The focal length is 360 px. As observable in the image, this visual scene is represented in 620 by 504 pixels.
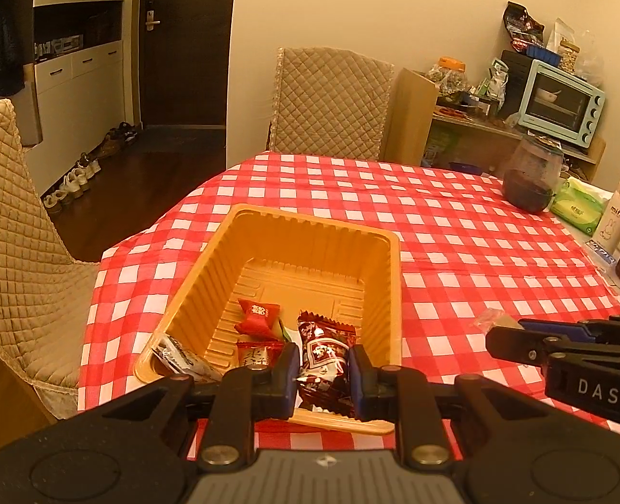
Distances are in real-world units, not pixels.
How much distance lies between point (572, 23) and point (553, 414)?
2.02m

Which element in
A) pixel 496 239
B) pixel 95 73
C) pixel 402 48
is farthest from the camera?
pixel 95 73

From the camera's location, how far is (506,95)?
1263 mm

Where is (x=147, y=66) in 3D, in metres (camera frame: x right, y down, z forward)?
(-1.478, -1.680, 2.691)

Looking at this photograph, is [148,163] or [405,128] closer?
[405,128]

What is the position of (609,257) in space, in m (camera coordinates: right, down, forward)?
(0.627, 0.005, 0.557)

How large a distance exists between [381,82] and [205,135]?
81.65 inches

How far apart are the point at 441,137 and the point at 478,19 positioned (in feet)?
1.98

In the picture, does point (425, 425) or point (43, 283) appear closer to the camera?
point (425, 425)

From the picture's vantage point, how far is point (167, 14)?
2423 mm

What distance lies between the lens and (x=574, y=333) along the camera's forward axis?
6.31 inches

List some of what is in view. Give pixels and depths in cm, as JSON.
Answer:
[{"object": "red wrapped candy", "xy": [258, 317], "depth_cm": 35.7}, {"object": "white bottle", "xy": [616, 215], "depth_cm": 56.4}, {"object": "orange plastic tray", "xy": [395, 297], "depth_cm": 35.4}, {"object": "dark brown shiny candy packet", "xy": [324, 363], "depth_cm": 14.3}, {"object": "silver-grey packet", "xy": [181, 358], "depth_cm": 25.8}]

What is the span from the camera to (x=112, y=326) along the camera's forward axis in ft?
1.25

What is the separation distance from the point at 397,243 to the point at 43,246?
0.89m

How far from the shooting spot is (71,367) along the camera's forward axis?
0.64 metres

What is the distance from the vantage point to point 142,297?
15.73 inches

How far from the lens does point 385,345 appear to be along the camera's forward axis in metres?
0.31

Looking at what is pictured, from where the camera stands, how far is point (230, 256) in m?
0.42
